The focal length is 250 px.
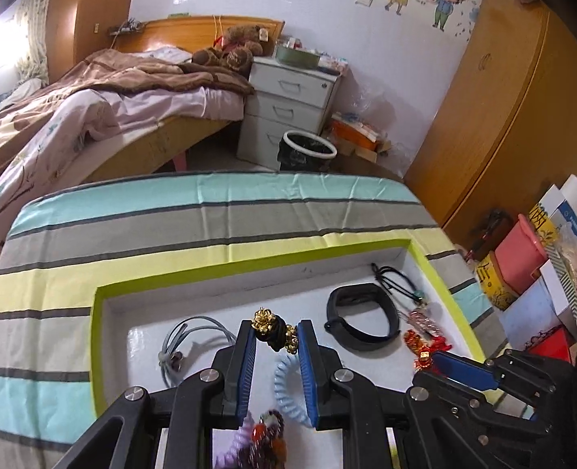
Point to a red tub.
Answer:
[519, 250]

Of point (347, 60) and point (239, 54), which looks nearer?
point (239, 54)

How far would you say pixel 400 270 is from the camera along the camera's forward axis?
0.246 meters

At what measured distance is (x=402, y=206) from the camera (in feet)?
1.139

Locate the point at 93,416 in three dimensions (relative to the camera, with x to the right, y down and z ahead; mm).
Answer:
(-121, 109, 85)

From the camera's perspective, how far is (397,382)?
0.155 meters

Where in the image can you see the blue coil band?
(282, 388)

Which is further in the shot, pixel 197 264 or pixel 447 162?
pixel 447 162

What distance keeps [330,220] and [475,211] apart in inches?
32.48

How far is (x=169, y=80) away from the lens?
766 mm

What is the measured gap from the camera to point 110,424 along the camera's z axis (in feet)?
0.142

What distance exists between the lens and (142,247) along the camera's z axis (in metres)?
0.189

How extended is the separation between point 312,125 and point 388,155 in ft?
2.174

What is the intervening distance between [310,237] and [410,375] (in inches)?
6.27

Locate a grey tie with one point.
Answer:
(186, 343)

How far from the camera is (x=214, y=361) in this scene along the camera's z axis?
86 mm

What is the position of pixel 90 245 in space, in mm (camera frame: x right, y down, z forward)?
(-179, 4, 174)

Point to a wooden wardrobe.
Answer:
(500, 113)

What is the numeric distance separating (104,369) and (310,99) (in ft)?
3.859

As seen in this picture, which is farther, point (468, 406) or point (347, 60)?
point (347, 60)

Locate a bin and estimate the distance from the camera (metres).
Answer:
(306, 151), 0.954 metres

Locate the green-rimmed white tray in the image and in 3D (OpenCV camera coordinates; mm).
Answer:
(216, 268), at (-48, 22, 160)

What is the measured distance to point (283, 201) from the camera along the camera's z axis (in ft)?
0.909
